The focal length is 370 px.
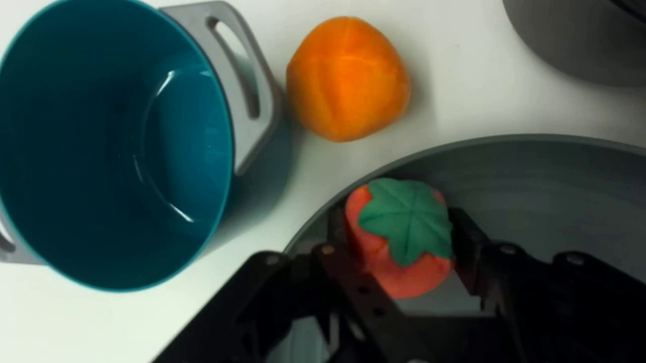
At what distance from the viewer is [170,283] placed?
240 mm

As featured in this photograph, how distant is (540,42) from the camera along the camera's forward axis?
0.164 metres

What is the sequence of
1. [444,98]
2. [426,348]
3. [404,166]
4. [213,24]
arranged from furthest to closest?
[444,98], [404,166], [213,24], [426,348]

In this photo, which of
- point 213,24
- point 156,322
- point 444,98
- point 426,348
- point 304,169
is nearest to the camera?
point 426,348

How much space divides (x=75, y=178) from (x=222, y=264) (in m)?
0.092

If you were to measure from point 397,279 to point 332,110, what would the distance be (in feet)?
0.244

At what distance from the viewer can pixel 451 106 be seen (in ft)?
0.602

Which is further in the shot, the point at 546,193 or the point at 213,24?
the point at 546,193

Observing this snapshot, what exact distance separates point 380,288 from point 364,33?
0.109 meters

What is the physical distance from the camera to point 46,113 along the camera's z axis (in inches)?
6.72

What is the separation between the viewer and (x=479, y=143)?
144 millimetres

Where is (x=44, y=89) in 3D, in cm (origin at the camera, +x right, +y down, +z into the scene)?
(-12.5, -4.1, 16.5)

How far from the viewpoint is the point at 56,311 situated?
268 mm

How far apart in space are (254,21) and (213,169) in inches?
3.38

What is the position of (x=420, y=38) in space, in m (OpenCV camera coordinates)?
(0.048, -0.071, 0.184)

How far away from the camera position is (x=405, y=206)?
0.146 metres

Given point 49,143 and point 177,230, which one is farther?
point 177,230

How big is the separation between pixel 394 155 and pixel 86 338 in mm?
252

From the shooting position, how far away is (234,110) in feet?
0.416

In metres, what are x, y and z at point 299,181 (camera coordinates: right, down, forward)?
(-0.014, -0.001, 0.209)

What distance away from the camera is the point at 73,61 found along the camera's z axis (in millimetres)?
166

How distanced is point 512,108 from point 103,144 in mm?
213

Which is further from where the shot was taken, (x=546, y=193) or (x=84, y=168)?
(x=84, y=168)
